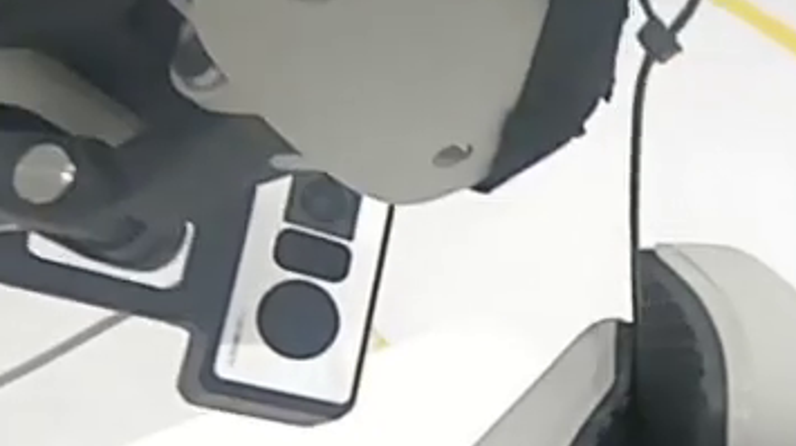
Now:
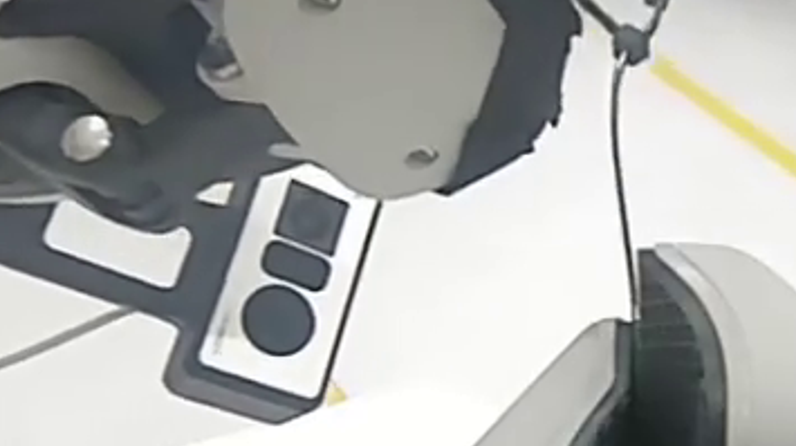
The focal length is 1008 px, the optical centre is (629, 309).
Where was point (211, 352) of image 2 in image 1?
[227, 361]
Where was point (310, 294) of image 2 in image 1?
[330, 286]
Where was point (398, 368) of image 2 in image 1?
[421, 292]
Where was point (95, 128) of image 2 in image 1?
[54, 160]
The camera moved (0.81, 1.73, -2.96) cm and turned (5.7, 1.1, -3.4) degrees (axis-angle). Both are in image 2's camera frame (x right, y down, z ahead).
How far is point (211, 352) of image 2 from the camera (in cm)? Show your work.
Match in image 1: (227, 361)
Lens distortion: small
Corrected for the turn = (227, 361) rotated by (-5.7, -1.1, 3.4) degrees = (195, 438)
Disparity in y = 438 − 352 = 86 px
Pixels from centre = 438 − 309 = 129 px
Depth = (focal length × move down − pixels from centre × move ahead) / disparity = (1008 × 1.73 − 129 × (-2.96)) / 86 = (1743.84 − (-381.84)) / 86 = 2125.68 / 86 = 24.7 cm
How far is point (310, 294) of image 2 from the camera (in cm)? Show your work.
Match in image 1: (330, 286)
Lens distortion: small
Corrected for the turn = (330, 286) rotated by (-5.7, -1.1, 3.4) degrees = (307, 368)
Disparity in y = 368 − 294 = 74 px
Pixels from centre = 368 − 309 = 59 px
Depth = (focal length × move down − pixels from centre × move ahead) / disparity = (1008 × 1.73 − 59 × (-2.96)) / 74 = (1743.84 − (-174.64)) / 74 = 1918.48 / 74 = 25.9 cm
